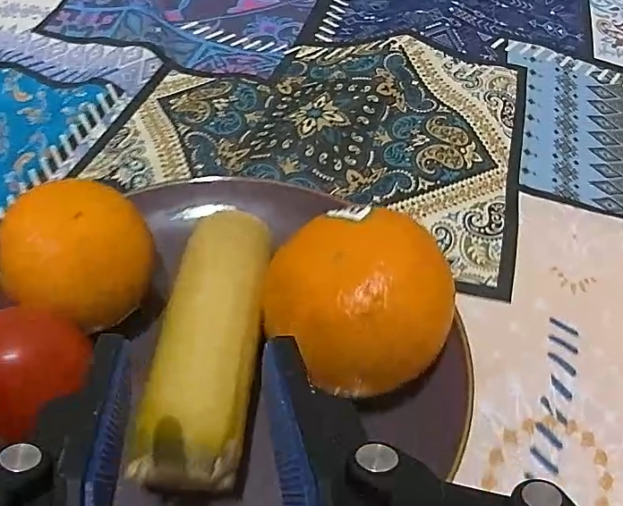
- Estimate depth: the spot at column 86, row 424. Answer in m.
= 0.083
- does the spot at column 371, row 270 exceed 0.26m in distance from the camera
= No.
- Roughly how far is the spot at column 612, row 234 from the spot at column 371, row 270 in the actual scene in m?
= 0.163
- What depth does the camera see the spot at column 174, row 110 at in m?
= 0.322
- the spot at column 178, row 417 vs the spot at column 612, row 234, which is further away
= spot at column 612, row 234
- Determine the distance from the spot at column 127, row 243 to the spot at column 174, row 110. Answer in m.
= 0.151
